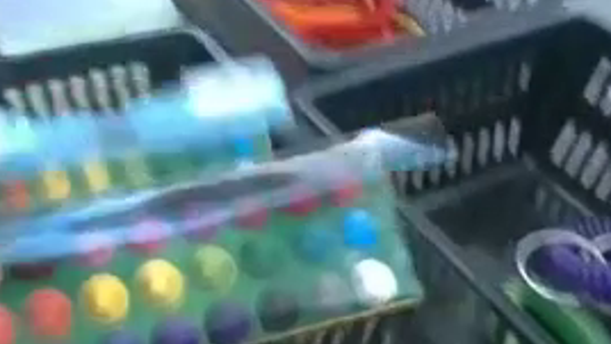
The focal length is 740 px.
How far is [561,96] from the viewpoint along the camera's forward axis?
267 millimetres

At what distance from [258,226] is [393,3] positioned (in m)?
0.200

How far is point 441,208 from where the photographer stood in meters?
0.260

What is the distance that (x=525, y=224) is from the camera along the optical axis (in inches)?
10.21

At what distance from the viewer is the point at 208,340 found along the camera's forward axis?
0.147 meters

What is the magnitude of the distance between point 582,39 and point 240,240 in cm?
15.5

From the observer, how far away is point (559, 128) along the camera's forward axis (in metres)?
0.270

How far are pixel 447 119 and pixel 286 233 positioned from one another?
107 millimetres

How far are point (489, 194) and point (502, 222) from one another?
13 mm

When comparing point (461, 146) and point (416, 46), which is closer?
point (416, 46)

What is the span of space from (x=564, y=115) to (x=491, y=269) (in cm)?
6.2

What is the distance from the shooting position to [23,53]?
22.9cm

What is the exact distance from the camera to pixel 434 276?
18.3 cm

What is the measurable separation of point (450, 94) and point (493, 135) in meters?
0.030

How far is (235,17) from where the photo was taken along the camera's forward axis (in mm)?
280

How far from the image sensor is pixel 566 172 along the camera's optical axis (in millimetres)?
270

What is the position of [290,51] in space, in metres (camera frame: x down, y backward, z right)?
(-0.038, -0.241, -0.006)

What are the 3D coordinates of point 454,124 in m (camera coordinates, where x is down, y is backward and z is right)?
(-0.015, -0.255, 0.047)

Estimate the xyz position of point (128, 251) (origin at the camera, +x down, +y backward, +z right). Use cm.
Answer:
(1.6, -14.8, -3.7)
